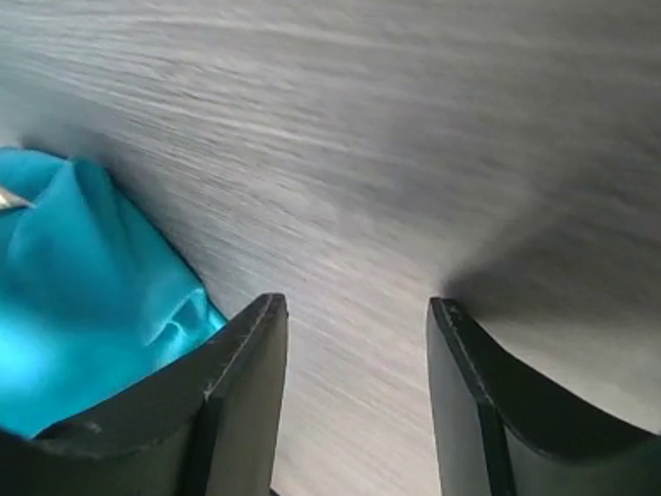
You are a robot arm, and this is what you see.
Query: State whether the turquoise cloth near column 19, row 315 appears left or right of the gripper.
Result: left
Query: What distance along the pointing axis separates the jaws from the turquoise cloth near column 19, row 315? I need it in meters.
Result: about 0.039 m
